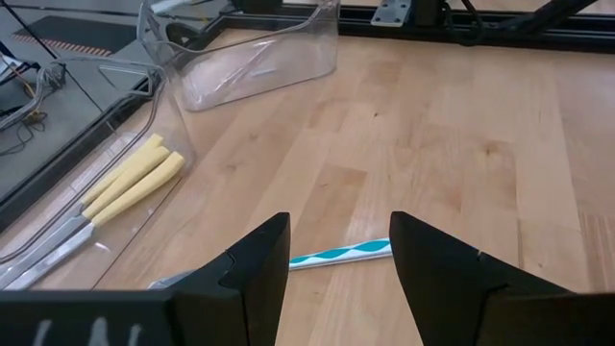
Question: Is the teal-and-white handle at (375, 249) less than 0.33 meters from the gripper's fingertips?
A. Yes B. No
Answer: A

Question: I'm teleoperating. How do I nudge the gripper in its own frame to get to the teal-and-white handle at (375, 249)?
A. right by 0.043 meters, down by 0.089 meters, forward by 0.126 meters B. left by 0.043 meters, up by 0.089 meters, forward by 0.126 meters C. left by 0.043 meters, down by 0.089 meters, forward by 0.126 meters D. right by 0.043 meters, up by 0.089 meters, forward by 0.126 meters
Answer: A

